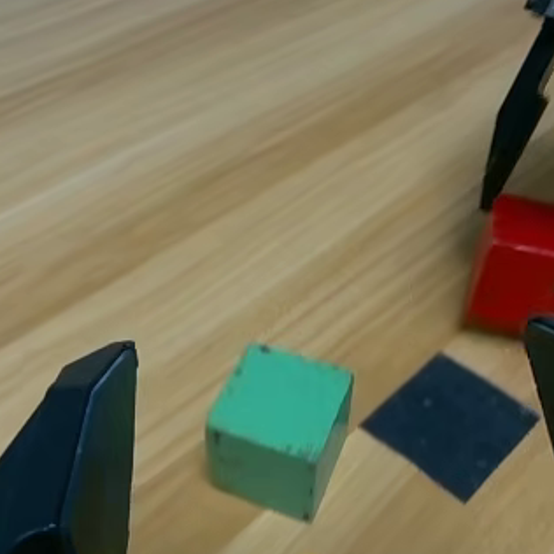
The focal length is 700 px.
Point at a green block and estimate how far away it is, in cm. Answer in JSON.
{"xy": [276, 430], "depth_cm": 22.1}
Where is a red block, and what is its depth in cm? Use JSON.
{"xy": [537, 255], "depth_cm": 26.3}
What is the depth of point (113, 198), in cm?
37.9
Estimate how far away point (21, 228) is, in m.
0.36
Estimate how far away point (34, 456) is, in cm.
8.7
